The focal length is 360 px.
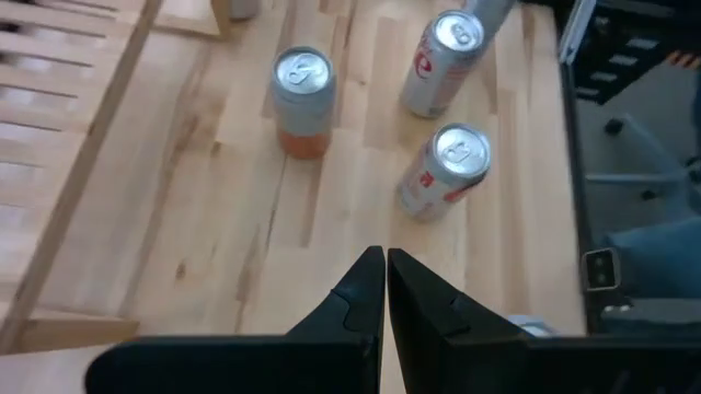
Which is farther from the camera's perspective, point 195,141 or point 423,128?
point 423,128

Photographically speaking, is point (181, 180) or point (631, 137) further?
point (631, 137)

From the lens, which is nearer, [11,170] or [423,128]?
[11,170]

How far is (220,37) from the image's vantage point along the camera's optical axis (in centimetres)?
46.6

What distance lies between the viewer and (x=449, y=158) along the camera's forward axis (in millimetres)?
308

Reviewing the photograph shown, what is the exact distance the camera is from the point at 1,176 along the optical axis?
0.710ft

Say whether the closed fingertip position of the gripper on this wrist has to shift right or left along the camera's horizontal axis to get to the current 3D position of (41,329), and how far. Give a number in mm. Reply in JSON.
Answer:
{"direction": "left", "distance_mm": 204}

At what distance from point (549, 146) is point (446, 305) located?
0.477m

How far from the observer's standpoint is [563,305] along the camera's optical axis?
1.306 ft

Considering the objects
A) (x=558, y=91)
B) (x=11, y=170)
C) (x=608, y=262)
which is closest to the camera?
(x=11, y=170)

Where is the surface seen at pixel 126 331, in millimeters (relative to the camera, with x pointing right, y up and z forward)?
(-209, -120, 323)

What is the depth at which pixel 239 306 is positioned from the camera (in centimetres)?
36.1

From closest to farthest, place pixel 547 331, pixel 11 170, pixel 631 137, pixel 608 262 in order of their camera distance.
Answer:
pixel 11 170 → pixel 547 331 → pixel 608 262 → pixel 631 137

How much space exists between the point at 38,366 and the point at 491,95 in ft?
1.927

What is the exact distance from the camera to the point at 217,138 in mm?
421

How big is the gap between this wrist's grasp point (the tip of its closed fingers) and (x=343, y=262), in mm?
284

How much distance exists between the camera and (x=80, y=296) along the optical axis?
1.144ft

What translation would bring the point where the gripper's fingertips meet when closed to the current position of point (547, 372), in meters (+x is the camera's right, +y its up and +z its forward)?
(0.009, 0.002, -0.074)

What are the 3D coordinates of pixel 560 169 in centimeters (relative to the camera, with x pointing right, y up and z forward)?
(26.9, 4.1, 45.8)

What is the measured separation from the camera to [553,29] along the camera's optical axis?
541mm

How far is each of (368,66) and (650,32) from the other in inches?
18.48

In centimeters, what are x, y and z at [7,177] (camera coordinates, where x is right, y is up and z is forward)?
(-21.3, 1.4, 21.6)

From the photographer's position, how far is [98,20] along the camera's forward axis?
262 mm

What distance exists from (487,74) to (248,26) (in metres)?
0.339

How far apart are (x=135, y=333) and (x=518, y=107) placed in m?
0.528

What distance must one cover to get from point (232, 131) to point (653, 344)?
0.440m

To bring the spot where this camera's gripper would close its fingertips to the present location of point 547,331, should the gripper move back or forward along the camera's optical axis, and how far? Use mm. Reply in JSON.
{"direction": "forward", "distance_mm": 161}
